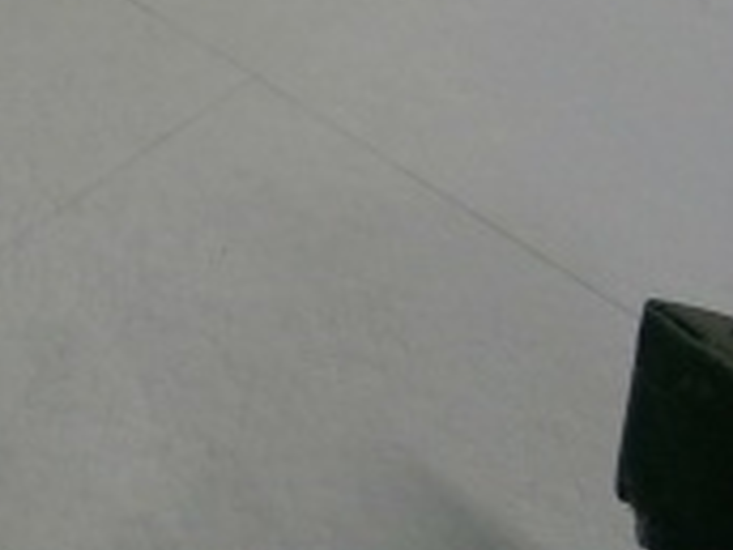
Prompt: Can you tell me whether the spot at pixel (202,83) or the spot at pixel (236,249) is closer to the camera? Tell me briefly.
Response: Closer: the spot at pixel (236,249)

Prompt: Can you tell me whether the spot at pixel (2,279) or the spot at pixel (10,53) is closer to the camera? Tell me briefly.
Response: Closer: the spot at pixel (2,279)

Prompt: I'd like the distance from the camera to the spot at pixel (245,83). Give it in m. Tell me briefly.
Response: Looks like 0.177 m.

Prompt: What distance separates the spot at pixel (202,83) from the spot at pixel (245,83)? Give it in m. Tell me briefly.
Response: Close to 0.008 m.

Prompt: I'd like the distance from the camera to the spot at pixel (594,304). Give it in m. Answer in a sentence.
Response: It's about 0.155 m away.

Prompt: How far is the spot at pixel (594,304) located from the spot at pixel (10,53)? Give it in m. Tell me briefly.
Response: 0.118 m

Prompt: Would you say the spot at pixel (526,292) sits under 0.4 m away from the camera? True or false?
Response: true

